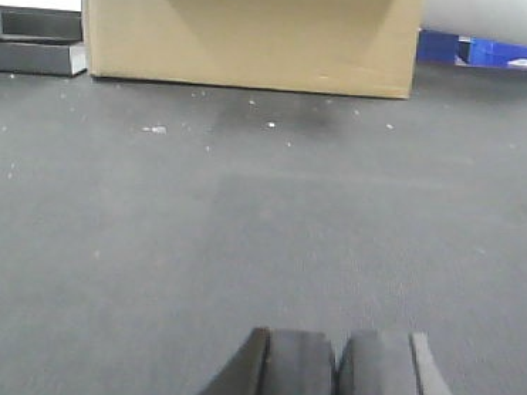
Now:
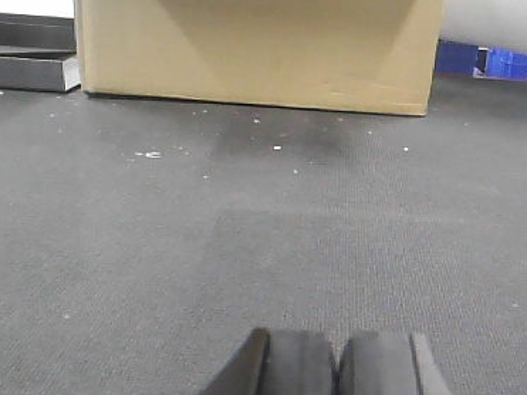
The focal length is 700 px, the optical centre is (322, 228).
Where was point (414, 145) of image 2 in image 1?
[397, 123]
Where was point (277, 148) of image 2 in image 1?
[272, 125]
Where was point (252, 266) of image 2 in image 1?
[253, 219]
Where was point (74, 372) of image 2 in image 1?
[109, 295]
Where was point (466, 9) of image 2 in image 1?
[447, 0]
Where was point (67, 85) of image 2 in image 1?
[74, 70]
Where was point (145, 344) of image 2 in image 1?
[166, 275]
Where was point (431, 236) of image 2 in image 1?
[411, 197]
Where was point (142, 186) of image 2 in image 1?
[151, 156]
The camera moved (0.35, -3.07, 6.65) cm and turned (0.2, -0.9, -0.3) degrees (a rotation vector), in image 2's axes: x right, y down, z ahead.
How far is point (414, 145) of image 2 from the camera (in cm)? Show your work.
Same point in image 1: (397, 123)
Lens distortion: small
With the camera's turn undone = (397, 123) rotated by (-0.2, 0.9, 0.3) degrees = (409, 126)
Disparity in y = 126 - 145 = -19 px
Pixels from centre = 126 - 228 = -102 px
Depth = (focal length * move down - pixels from centre * move ahead) / disparity = (700 * (-3.07) - (-102) * 6.65) / (-19) = (-2149 - (-678.3)) / (-19) = -1470.7 / (-19) = 77.4 cm
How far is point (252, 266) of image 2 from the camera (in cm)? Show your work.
Same point in image 1: (253, 219)
Lens distortion: small
With the camera's turn undone = (253, 219) rotated by (-0.2, 0.9, 0.3) degrees = (264, 221)
Disparity in y = 221 - 266 = -45 px
Pixels from centre = 221 - 228 = -7 px
Depth = (focal length * move down - pixels from centre * move ahead) / disparity = (700 * (-3.07) - (-7) * 6.65) / (-45) = (-2149 - (-46.55)) / (-45) = -2102.45 / (-45) = 46.7 cm
